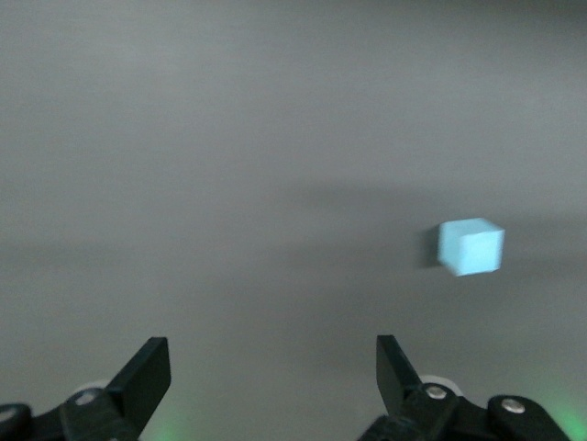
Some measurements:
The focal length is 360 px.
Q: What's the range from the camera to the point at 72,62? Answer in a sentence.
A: In camera coordinates, the point at 72,62 has a depth of 42.7cm.
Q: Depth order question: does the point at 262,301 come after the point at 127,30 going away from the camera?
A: Yep.
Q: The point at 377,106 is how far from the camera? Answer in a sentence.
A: The picture puts the point at 377,106 at a depth of 47.6cm.
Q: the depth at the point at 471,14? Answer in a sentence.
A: In camera coordinates, the point at 471,14 has a depth of 45.2cm.
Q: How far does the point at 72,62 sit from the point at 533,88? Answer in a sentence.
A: The Euclidean distance from the point at 533,88 to the point at 72,62 measures 60.3cm.
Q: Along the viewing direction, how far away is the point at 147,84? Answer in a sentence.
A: From the lens, the point at 147,84 is about 44.2cm away.
